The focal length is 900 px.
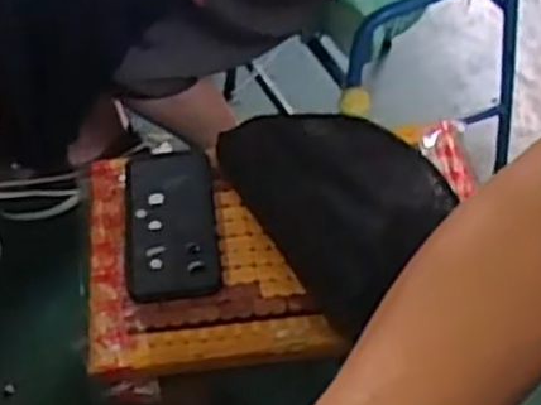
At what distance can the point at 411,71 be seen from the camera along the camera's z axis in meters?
1.66

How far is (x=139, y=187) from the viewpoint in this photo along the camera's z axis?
82.1cm

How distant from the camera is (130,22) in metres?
1.02

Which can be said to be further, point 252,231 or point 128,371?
point 252,231

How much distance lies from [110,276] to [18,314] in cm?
61.1

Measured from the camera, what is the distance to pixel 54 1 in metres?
1.01

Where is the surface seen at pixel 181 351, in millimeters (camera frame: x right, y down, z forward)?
(-71, 120, 715)

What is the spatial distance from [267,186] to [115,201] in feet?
0.53

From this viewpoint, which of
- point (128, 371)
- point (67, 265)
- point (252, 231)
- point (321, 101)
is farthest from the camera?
point (321, 101)

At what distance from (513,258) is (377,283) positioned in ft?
1.03

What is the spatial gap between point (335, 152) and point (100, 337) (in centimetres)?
25.6

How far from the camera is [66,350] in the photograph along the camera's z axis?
124.9 cm

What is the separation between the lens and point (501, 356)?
16.46 inches

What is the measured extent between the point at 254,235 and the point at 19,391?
601mm

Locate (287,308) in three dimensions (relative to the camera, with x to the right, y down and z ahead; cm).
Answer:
(1.4, 8.7, 73.7)

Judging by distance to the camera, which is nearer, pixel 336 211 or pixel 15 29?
pixel 336 211

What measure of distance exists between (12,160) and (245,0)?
0.61m

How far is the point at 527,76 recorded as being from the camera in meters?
1.69

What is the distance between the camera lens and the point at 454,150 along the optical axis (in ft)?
2.84

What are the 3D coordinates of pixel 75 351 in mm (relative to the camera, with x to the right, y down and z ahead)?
(-277, 212, 1247)

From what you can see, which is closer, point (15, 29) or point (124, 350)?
point (124, 350)

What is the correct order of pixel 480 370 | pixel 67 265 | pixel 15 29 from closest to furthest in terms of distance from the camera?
pixel 480 370, pixel 15 29, pixel 67 265

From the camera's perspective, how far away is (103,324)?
2.425 ft
